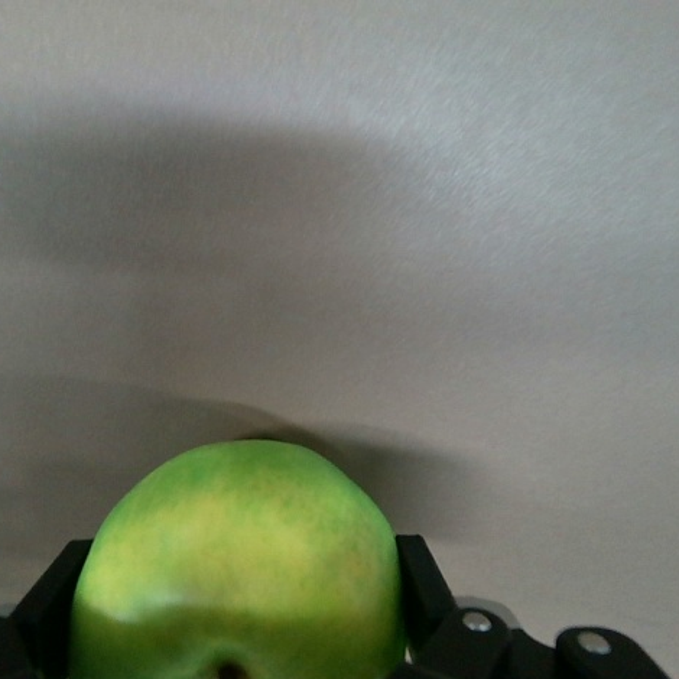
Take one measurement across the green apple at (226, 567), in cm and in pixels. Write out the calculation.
Actual size ≈ 7.0 cm
Endpoints: (84, 567), (398, 567)
Apparent size = 398 - 84 = 314 px
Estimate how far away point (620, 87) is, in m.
0.128
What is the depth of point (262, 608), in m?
0.110
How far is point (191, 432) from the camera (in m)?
0.160
